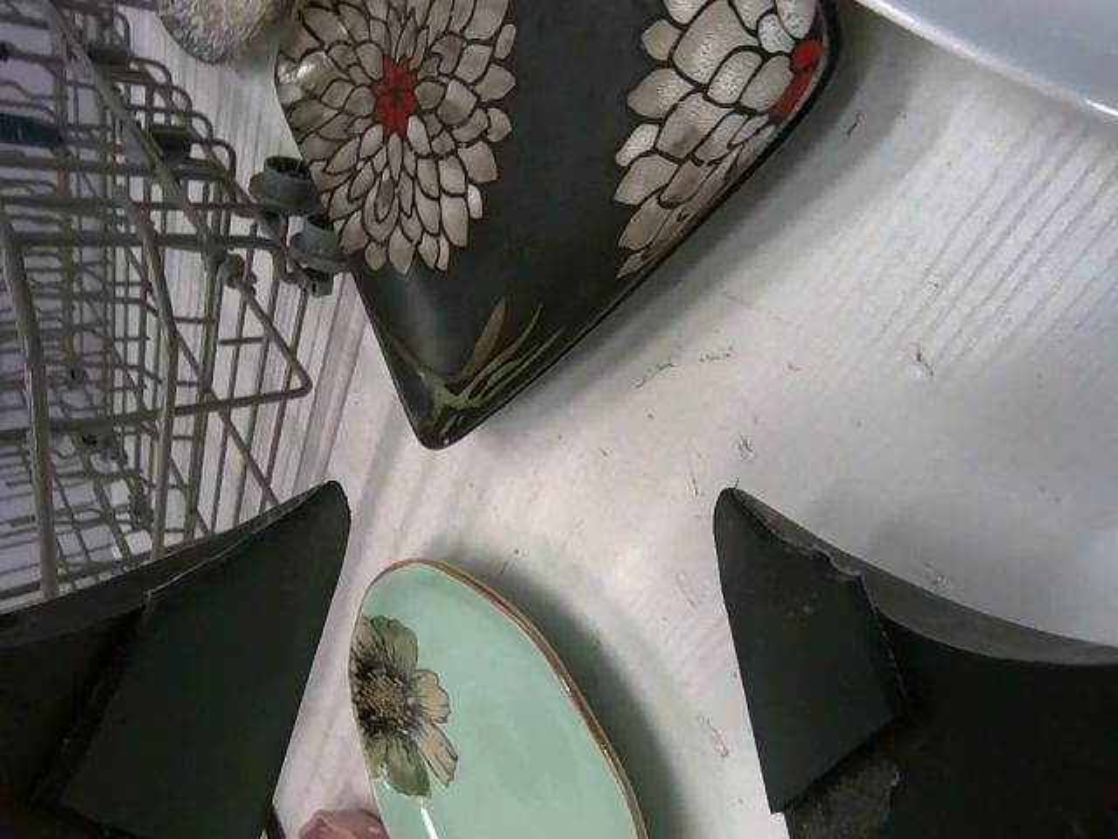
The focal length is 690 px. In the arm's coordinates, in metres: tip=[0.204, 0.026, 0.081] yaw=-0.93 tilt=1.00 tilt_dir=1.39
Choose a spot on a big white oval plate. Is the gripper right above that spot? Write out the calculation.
Big white oval plate: at (1057, 44)
Spot straight below the gripper: (716, 452)
Error right in the picture: about 0.075 m
Error up in the picture: about 0.087 m
Picture right, in the arm's axes = (cos(yaw), sin(yaw)) = (cos(-0.93), sin(-0.93)) = (0.598, -0.802)
Picture up, in the arm's axes = (-sin(yaw), cos(yaw)) = (0.802, 0.598)
Move = error right * picture right + error up * picture up = 0.075 * (0.598, -0.802) + 0.087 * (0.802, 0.598) = (0.115, -0.008) m
New position = tip + move = (0.204, 0.026) + (0.115, -0.008) = (0.319, 0.018) m
Length of the move = sqrt(0.115^2 + (-0.008)^2) = 0.115 m
Lined up (within 0.02 m)? 0.115 >= 0.02, so no
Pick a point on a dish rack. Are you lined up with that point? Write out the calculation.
Dish rack: at (158, 296)
Spot straight below the gripper: (716, 452)
Error right in the picture: about -0.163 m
Error up in the picture: about 0.041 m
Picture right, in the arm's axes = (cos(yaw), sin(yaw)) = (cos(-0.93), sin(-0.93)) = (0.598, -0.802)
Picture up, in the arm's axes = (-sin(yaw), cos(yaw)) = (0.802, 0.598)
Move = error right * picture right + error up * picture up = -0.163 * (0.598, -0.802) + 0.041 * (0.802, 0.598) = (-0.065, 0.155) m
New position = tip + move = (0.204, 0.026) + (-0.065, 0.155) = (0.139, 0.181) m
Length of the move = sqrt((-0.065)^2 + 0.155^2) = 0.168 m
Lined up (within 0.02 m)? 0.168 >= 0.02, so no
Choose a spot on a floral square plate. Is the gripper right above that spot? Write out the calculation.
Floral square plate: at (510, 156)
Spot straight below the gripper: (716, 452)
Error right in the picture: about -0.077 m
Error up in the picture: about 0.087 m
Picture right, in the arm's axes = (cos(yaw), sin(yaw)) = (cos(-0.93), sin(-0.93)) = (0.598, -0.802)
Picture up, in the arm's axes = (-sin(yaw), cos(yaw)) = (0.802, 0.598)
Move = error right * picture right + error up * picture up = -0.077 * (0.598, -0.802) + 0.087 * (0.802, 0.598) = (0.024, 0.114) m
New position = tip + move = (0.204, 0.026) + (0.024, 0.114) = (0.228, 0.140) m
Length of the move = sqrt(0.024^2 + 0.114^2) = 0.116 m
Lined up (within 0.02 m)? 0.116 >= 0.02, so no
